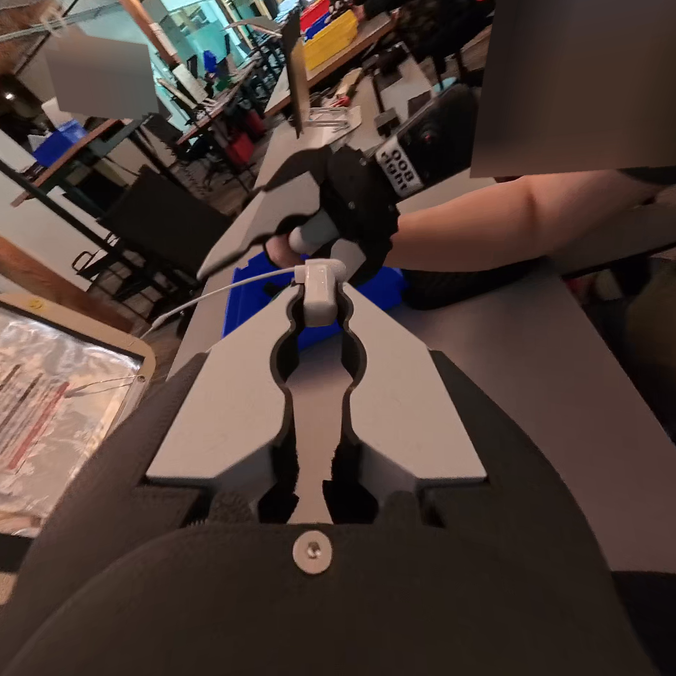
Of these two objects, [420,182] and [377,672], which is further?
[420,182]

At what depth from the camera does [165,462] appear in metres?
0.067

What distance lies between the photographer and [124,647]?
4.3cm

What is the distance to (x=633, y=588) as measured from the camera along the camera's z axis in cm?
24.6

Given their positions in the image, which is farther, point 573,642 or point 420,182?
point 420,182

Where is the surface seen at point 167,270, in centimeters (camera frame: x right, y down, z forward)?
(-137.9, -55.1, 261.2)

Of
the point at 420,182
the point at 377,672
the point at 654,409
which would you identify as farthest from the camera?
the point at 654,409

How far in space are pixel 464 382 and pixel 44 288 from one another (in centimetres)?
339.1

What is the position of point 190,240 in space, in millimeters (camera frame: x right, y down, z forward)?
(-536, -354, 1165)

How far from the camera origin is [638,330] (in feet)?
1.334

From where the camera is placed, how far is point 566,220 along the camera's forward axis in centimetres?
37.6

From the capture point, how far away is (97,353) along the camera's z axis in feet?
1.630

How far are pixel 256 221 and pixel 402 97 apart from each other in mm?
1239

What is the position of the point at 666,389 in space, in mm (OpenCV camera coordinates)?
(329, 50, 360)

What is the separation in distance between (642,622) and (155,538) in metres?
0.320

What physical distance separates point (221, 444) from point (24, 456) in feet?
1.608

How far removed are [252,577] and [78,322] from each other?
598mm

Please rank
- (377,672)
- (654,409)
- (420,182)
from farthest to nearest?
(654,409), (420,182), (377,672)

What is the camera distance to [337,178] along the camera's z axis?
0.732 feet

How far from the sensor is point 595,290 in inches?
33.70

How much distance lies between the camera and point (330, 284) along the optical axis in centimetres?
13.5

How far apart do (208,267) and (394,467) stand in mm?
146
